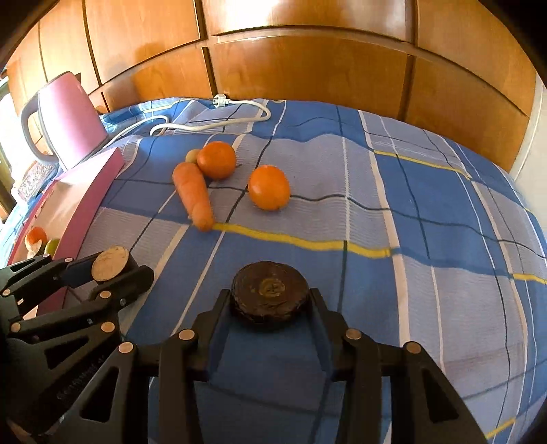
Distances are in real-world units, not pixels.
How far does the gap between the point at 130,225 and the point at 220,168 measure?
0.11 metres

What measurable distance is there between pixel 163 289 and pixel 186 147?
7.64 inches

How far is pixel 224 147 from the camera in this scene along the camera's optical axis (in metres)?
0.19

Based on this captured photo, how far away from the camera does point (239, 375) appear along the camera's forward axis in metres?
0.09

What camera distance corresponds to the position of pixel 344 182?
0.18m

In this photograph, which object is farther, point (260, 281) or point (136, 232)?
point (136, 232)

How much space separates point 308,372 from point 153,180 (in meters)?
0.25

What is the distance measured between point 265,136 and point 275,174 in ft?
0.40

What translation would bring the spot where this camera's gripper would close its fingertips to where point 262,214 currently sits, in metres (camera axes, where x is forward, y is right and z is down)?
(0.039, -0.006, -0.055)

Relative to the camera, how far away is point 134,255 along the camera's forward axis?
0.15 m

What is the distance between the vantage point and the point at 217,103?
364 mm

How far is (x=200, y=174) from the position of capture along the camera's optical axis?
0.18 meters

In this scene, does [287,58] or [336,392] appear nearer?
[336,392]

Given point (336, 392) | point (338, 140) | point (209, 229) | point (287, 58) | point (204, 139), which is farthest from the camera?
point (287, 58)

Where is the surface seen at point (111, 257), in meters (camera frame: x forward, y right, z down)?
(0.119, -0.112, 0.014)

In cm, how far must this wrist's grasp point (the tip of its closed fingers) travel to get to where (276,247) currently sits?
3.5

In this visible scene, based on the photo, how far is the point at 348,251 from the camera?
0.14m

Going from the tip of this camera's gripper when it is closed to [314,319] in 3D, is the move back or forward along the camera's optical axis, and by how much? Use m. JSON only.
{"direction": "back", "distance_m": 0.034}

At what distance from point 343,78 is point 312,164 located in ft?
0.82

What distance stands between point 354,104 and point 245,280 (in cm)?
39.1

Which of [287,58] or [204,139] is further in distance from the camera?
[287,58]

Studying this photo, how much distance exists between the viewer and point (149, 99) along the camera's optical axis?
0.38m

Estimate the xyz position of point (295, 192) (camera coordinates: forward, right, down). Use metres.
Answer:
(0.180, 0.024, -0.041)

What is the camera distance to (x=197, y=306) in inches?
4.86

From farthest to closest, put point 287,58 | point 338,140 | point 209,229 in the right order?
point 287,58
point 338,140
point 209,229

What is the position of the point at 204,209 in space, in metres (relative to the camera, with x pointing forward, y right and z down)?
(0.152, -0.048, -0.021)

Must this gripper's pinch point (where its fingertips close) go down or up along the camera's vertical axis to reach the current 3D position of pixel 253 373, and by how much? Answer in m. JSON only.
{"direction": "down", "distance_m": 0.035}
